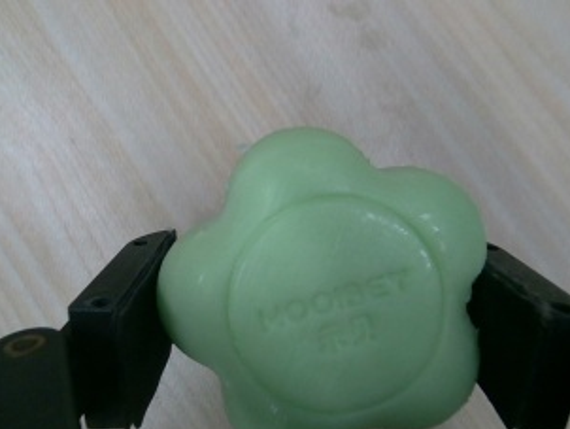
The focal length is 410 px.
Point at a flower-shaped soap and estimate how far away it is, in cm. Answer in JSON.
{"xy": [314, 291], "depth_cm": 6.9}
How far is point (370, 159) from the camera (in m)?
0.12
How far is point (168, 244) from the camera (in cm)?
9.2
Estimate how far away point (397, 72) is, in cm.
12.4
